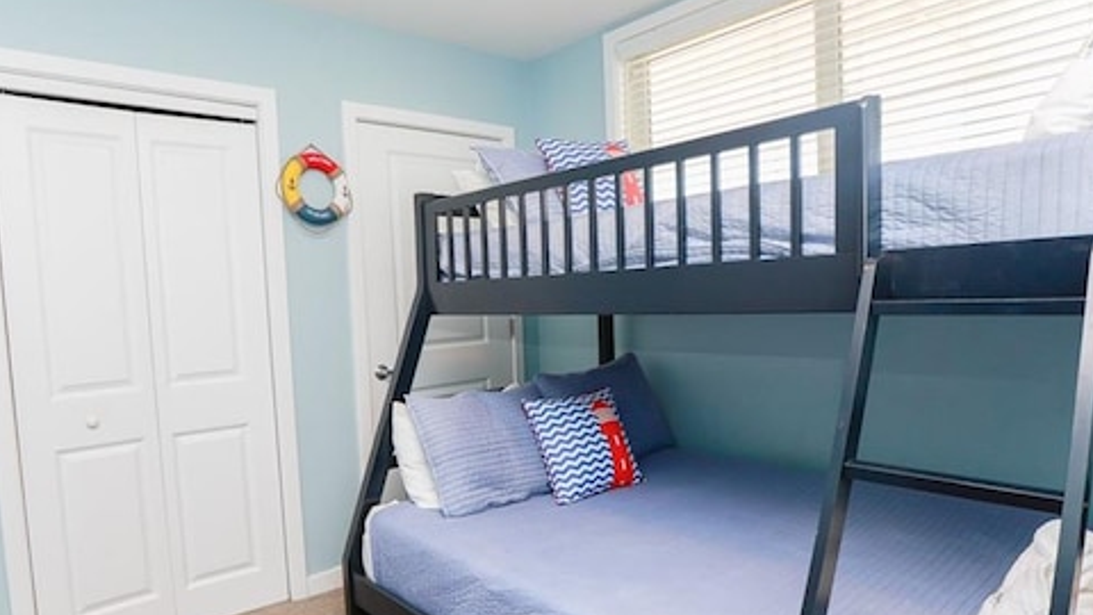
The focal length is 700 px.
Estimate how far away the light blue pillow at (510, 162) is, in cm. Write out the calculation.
Endpoints: (481, 165), (545, 162)
Actual size: about 24.7 cm
Apparent size = sqrt((545 - 481)^2 + (165 - 162)^2) = 64 px
Depth = focal length * actual size / apparent size = 700 * 24.7 / 64 = 270.2 cm
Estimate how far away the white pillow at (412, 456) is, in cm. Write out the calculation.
Endpoints: (393, 402), (426, 509)
Actual size: about 38.4 cm
Apparent size = sqrt((426 - 393)^2 + (509 - 402)^2) = 112 px
Depth = focal length * actual size / apparent size = 700 * 38.4 / 112 = 240.0 cm
